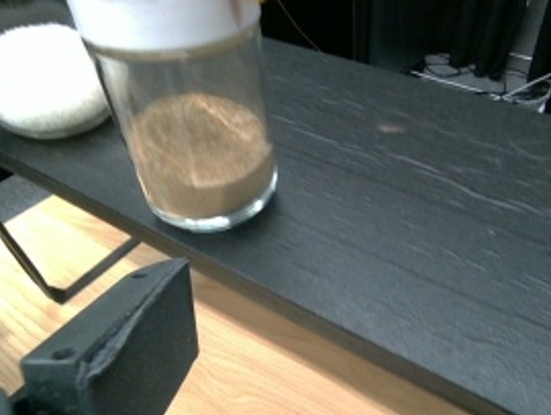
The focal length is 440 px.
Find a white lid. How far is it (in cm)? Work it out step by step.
Pixel: (121, 25)
Opposite edges: (76, 25), (249, 25)
Size in the image = 249 - 76 = 173 px
Physical size ≈ 5.5 cm
Depth = focal length · physical size / size in the image = 440 · 5.5 / 173 = 14.0 cm
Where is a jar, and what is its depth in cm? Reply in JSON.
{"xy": [174, 48], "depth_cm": 14.1}
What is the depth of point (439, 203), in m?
0.21
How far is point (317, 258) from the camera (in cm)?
18.5
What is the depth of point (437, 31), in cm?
225.5
